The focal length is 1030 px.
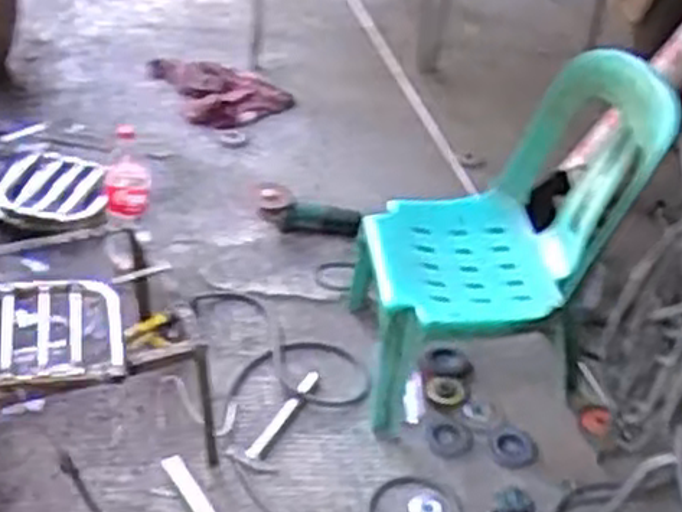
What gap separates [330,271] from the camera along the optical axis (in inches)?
90.15

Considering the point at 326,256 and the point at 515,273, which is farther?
the point at 326,256

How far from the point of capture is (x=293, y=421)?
1943 millimetres

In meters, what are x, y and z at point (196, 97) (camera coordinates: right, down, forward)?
(-0.392, -0.432, 2.808)

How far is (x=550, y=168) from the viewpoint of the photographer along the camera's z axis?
2.38m

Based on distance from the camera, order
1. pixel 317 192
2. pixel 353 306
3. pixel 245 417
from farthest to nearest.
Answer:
pixel 317 192, pixel 353 306, pixel 245 417

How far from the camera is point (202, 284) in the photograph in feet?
7.34

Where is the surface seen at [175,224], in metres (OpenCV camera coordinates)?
(-0.384, -0.074, 2.405)

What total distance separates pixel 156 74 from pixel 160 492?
4.744 ft

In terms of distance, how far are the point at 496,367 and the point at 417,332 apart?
1.261 feet

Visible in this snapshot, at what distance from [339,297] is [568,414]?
547 mm

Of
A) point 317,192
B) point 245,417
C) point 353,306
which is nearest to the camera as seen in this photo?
point 245,417

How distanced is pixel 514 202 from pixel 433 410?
0.43 meters

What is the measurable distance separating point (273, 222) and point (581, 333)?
75.2 cm

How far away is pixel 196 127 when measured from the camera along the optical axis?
276.5 centimetres

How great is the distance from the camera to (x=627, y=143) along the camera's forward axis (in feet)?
5.85

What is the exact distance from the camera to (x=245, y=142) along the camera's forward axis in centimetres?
272.4

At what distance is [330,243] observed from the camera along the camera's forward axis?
2.33m

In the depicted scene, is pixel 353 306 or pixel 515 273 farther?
pixel 353 306

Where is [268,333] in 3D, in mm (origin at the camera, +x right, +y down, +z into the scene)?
(-150, 162, 2161)

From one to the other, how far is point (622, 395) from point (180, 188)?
118.8cm

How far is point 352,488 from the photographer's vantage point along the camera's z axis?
6.096ft

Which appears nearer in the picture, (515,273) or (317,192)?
(515,273)
